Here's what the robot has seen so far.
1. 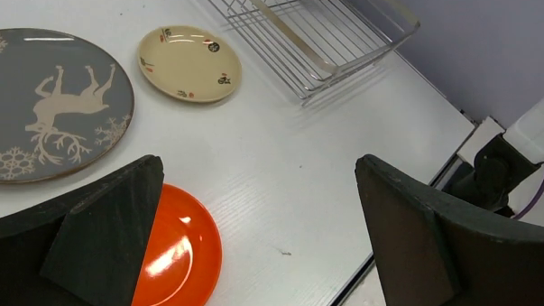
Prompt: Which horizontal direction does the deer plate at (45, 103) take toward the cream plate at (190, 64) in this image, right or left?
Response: right

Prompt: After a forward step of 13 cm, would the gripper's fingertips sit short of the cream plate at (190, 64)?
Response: Yep

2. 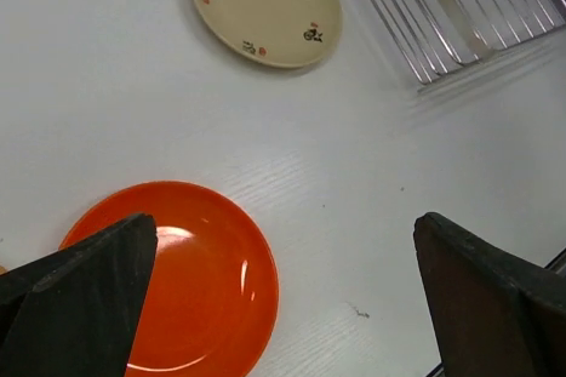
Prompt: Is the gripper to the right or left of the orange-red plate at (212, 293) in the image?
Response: right

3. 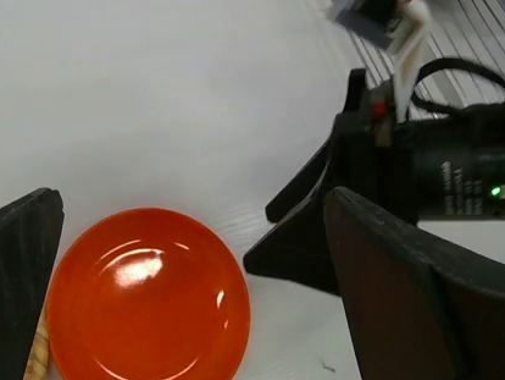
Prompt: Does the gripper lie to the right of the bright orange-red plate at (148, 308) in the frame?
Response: Yep

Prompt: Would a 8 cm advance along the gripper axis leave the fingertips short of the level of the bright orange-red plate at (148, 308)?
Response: Nope

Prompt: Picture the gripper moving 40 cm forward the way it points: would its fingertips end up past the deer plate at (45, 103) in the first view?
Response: Yep

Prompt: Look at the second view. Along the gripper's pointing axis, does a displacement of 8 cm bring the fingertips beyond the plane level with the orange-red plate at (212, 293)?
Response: Yep

